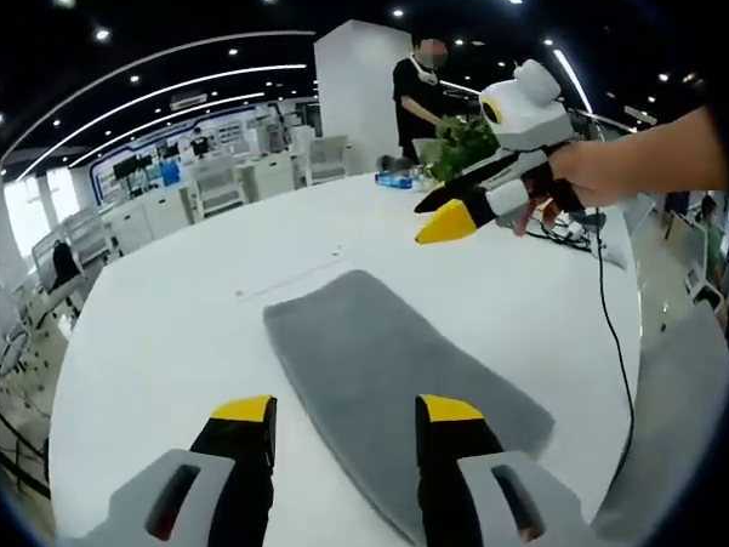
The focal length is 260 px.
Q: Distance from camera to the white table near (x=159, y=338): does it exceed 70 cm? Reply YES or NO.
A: NO.
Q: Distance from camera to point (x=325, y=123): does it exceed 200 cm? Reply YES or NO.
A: YES.
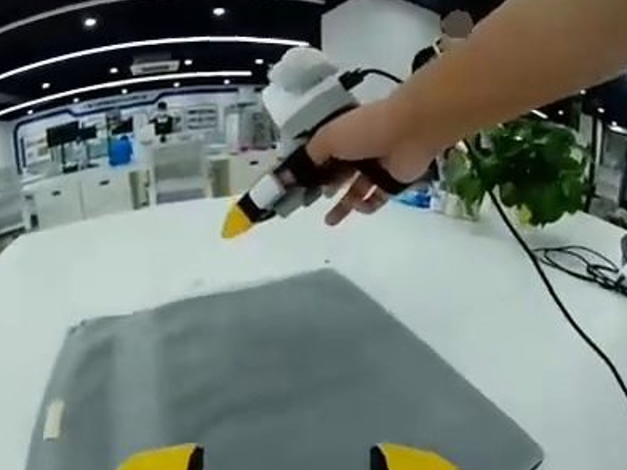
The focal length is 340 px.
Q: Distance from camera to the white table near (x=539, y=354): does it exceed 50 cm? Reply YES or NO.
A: NO.
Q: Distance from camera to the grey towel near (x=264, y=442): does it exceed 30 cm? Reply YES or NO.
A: NO.
